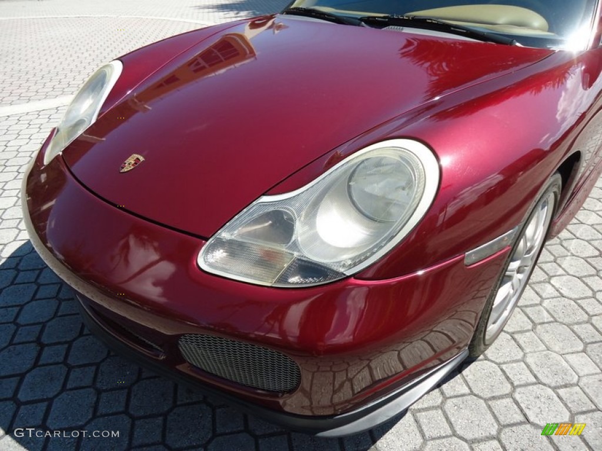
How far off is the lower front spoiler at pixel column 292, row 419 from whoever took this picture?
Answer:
1.54 metres
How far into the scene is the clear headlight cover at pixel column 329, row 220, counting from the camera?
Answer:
1.50 metres
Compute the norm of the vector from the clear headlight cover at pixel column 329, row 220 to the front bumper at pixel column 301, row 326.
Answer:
0.26 metres
